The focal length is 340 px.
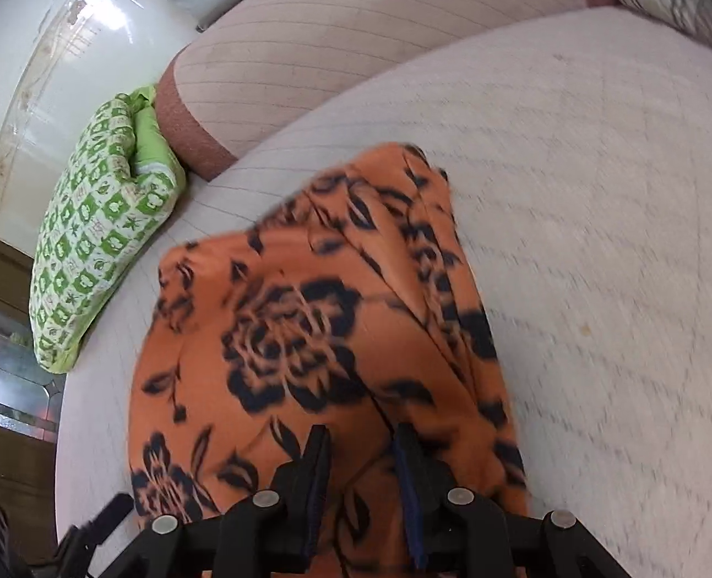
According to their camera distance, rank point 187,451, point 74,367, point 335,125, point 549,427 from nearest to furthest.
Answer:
point 549,427
point 187,451
point 335,125
point 74,367

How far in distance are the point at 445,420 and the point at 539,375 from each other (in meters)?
0.063

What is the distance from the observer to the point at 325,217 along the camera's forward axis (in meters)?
0.175

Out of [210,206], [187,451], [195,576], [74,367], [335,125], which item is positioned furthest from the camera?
[74,367]

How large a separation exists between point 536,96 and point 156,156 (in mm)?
523

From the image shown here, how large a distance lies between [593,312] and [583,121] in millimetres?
154

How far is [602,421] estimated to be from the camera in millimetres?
106

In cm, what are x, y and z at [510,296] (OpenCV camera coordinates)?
(7.7, 0.2, 15.8)

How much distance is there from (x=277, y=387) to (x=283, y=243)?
0.081 metres

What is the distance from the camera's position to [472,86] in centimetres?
26.0

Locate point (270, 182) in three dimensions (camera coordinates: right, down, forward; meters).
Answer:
(-0.092, -0.119, 0.351)

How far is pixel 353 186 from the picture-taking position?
0.174 metres

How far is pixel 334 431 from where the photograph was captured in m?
0.114

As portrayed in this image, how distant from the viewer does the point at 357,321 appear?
0.128 meters

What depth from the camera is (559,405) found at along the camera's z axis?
0.393ft

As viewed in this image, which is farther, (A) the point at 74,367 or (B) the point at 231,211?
(A) the point at 74,367

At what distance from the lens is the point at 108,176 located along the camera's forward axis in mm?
388

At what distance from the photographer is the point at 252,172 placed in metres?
0.400

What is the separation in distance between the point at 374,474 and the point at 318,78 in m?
0.478

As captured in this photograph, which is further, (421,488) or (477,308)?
(477,308)

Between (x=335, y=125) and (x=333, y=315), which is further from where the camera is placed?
(x=335, y=125)

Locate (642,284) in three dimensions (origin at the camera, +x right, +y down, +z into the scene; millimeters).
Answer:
(139, -9, 121)

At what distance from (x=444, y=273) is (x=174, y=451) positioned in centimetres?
15.8
